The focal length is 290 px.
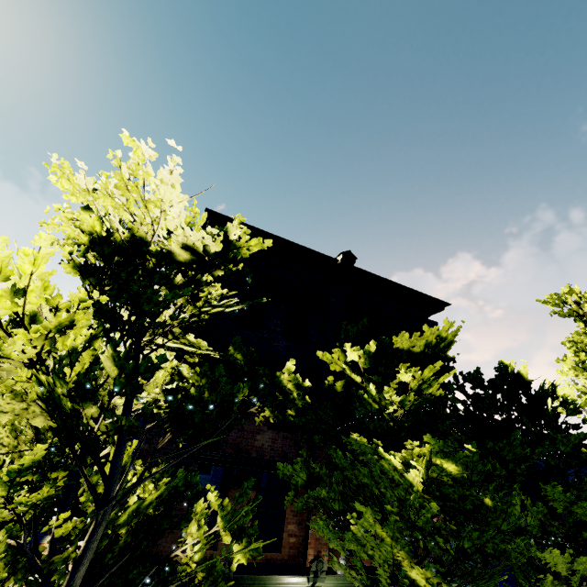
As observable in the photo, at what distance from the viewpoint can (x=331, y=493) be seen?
659 centimetres

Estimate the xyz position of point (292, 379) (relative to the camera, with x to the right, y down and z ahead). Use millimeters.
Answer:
(-28, 1760, 6023)

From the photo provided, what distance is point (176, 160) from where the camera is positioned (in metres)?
3.49

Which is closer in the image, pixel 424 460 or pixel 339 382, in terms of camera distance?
pixel 424 460

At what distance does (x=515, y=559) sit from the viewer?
5.41 meters

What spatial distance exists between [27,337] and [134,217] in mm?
2098

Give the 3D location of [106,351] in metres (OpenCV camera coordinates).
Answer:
(-2.24, 0.70, 3.53)

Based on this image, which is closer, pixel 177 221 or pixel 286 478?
pixel 177 221

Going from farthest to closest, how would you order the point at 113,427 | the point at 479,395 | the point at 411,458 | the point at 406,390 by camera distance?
the point at 479,395
the point at 406,390
the point at 411,458
the point at 113,427

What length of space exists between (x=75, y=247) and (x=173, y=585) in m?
4.87

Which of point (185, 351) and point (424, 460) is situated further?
point (185, 351)

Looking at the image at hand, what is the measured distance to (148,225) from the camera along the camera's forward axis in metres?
4.21

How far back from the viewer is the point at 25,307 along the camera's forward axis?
267 centimetres

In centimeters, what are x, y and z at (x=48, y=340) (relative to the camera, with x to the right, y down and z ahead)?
(-240, 46, 288)

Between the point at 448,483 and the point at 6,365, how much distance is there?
6930 millimetres

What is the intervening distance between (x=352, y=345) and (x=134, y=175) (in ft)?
32.1

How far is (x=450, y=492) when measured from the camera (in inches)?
220

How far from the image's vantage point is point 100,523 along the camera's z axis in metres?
3.83

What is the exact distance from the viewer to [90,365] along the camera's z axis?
13.9ft

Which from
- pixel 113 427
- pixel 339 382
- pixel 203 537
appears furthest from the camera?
pixel 339 382

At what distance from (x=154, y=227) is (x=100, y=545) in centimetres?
495

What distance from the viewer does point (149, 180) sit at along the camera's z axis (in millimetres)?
3773

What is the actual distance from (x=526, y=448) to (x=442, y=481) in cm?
199
